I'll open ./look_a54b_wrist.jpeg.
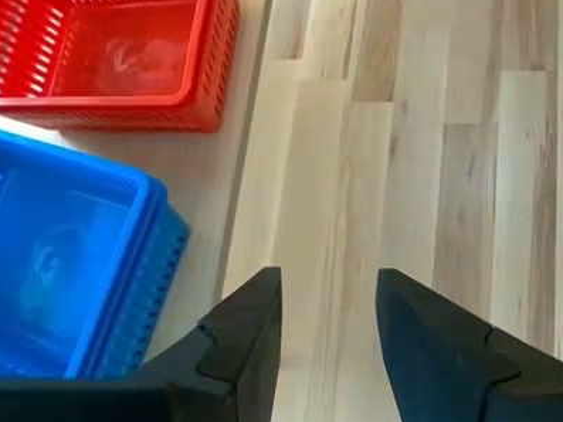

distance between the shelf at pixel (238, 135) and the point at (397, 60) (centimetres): 22
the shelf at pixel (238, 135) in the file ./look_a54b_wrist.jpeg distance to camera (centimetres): 27
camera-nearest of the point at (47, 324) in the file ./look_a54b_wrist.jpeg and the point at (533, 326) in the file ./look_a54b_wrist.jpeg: point at (47, 324) in the file ./look_a54b_wrist.jpeg
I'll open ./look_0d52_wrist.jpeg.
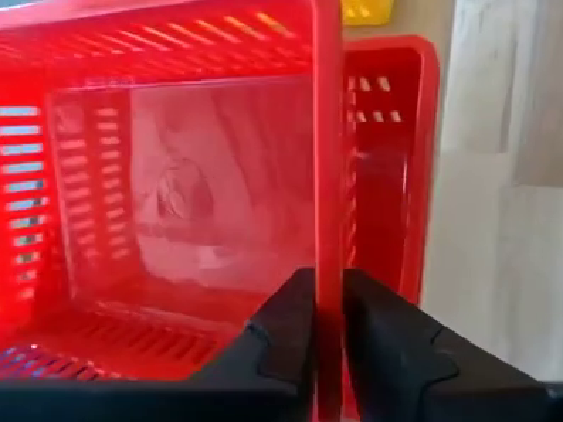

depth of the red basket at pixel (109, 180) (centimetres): 21
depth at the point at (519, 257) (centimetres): 30
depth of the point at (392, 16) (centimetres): 21
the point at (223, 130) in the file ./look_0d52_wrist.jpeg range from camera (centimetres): 19
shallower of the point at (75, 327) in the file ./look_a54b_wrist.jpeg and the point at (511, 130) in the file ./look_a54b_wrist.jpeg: point at (75, 327) in the file ./look_a54b_wrist.jpeg
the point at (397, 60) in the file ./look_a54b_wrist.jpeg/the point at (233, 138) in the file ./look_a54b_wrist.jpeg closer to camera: point at (233, 138) in the file ./look_a54b_wrist.jpeg
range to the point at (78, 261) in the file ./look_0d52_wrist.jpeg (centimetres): 22
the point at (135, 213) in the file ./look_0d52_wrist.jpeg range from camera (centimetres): 21
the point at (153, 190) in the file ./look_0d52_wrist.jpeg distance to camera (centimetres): 20
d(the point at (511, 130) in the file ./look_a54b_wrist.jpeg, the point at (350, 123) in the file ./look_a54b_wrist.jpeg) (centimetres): 13
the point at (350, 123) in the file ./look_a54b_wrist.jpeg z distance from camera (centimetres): 42
